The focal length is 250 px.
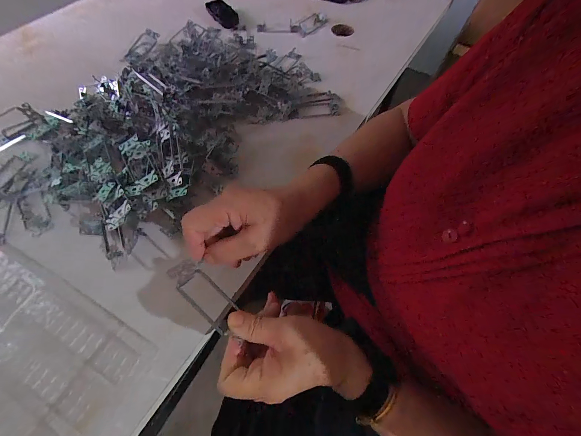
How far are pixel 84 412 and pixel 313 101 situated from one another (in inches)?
23.15

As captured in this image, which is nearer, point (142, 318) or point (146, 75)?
point (142, 318)

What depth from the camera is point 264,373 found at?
22.5cm

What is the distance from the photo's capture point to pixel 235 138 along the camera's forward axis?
1.509 ft

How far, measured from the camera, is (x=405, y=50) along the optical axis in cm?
59.1

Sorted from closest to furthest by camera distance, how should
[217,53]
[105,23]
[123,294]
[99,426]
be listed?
[99,426]
[123,294]
[217,53]
[105,23]

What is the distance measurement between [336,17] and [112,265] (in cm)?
77.0

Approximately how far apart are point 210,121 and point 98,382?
16.65 inches

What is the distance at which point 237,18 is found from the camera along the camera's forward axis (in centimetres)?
65.4

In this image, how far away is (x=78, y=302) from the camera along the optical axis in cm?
33.6

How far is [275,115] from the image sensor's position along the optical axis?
0.503 meters

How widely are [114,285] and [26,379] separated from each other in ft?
0.421

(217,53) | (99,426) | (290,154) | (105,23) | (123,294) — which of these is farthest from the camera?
(105,23)

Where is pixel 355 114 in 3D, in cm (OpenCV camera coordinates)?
(13.2, -21.0, 51.4)

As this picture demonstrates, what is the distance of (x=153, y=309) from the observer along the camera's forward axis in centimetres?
34.4

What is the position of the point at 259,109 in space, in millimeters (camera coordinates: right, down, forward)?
(-61, -214, 495)

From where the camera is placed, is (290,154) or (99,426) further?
(290,154)

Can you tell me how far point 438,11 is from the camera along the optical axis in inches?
26.10

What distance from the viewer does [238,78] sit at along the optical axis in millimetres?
502

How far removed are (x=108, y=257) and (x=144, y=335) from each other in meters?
0.128

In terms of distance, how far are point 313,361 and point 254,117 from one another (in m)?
0.433

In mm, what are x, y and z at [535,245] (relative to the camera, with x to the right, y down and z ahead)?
(263, 29, 270)

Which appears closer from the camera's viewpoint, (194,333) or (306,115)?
(194,333)
